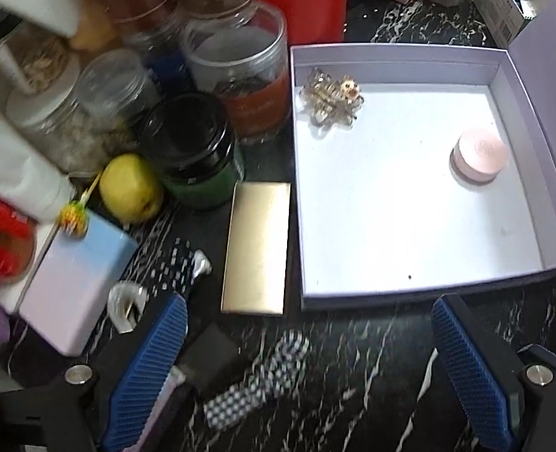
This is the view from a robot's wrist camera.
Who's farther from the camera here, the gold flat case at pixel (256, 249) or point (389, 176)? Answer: point (389, 176)
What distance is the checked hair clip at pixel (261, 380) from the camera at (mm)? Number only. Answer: 252
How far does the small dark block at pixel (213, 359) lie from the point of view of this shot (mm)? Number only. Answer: 257
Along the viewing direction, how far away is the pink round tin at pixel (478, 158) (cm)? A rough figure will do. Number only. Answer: 30
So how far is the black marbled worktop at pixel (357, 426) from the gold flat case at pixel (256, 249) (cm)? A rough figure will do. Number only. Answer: 16
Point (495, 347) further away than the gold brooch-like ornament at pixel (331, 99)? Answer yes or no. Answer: no
